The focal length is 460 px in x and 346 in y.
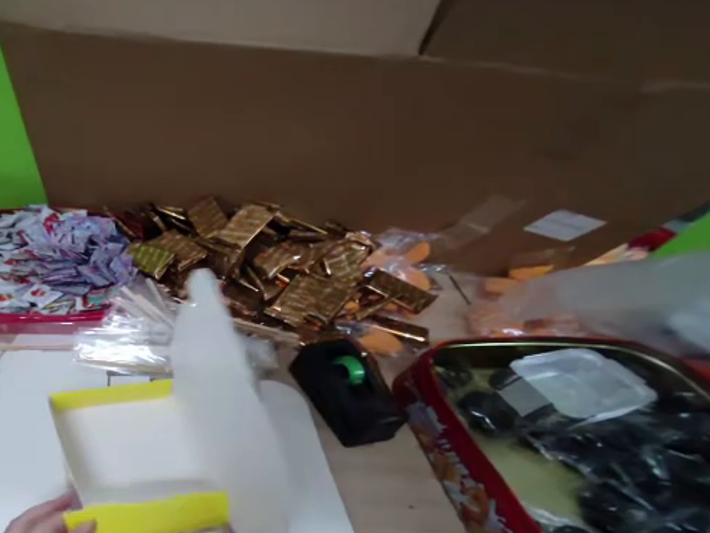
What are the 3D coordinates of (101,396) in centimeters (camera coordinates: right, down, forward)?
(-24.3, 16.5, 40.4)

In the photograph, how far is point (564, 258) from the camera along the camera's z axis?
2.920 feet

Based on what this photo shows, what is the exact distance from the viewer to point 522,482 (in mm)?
575

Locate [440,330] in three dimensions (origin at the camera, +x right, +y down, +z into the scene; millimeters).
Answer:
(114, 122, 751)

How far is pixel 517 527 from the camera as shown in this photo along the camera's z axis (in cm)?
42.8

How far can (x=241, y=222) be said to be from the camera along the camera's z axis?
25.74 inches

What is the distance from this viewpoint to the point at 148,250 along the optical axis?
0.59 m

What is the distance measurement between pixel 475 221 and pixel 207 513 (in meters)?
0.64

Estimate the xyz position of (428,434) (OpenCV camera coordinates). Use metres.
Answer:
(0.086, 0.242, 0.546)

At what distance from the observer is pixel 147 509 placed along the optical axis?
275 mm

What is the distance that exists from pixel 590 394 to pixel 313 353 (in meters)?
0.32

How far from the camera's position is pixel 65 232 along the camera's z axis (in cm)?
59.8

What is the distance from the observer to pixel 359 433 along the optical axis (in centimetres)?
49.4

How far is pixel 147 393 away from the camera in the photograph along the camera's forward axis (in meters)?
0.43
